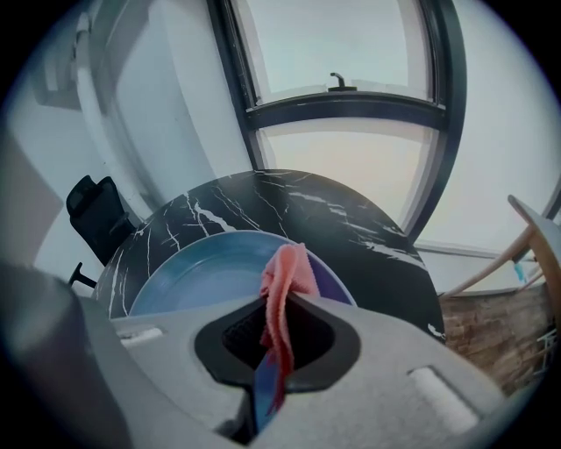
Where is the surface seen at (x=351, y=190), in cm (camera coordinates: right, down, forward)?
(13.8, -6.7, 24.0)

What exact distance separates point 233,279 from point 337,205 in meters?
0.20

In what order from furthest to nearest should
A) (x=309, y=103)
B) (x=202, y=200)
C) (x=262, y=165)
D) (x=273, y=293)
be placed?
(x=262, y=165) > (x=309, y=103) > (x=202, y=200) > (x=273, y=293)

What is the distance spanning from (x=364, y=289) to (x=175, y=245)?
31.7 cm

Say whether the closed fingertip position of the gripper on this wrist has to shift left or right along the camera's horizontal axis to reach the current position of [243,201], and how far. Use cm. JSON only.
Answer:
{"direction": "left", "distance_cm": 8.0}

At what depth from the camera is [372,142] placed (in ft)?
1.53

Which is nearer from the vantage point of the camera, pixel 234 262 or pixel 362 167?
pixel 234 262

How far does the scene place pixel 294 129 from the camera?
1.818ft

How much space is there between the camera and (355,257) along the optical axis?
0.459ft

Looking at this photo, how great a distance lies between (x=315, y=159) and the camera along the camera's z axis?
0.63m

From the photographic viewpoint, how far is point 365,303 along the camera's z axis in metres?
0.10

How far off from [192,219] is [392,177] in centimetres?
83.9

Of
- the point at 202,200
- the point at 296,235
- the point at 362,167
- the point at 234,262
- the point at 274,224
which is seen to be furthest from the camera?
the point at 362,167

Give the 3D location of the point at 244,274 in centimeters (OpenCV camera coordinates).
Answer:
(-4.5, 6.1, 14.9)

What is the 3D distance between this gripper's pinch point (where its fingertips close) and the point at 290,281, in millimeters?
20

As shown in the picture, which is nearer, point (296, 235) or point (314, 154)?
point (296, 235)

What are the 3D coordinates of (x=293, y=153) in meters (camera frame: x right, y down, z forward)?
(0.061, -0.378, 0.645)

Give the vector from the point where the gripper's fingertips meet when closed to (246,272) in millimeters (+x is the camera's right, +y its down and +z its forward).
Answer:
(-35, 5, 44)

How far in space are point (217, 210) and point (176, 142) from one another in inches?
17.57

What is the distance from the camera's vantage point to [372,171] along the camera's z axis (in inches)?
21.83

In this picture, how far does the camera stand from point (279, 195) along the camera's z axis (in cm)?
27.5

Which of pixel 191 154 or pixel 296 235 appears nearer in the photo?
pixel 296 235

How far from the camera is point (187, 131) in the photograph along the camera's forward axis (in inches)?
14.22

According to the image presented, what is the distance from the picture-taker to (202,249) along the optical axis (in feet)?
0.54

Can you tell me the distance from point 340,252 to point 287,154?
2.155 ft

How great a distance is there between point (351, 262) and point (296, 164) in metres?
0.66
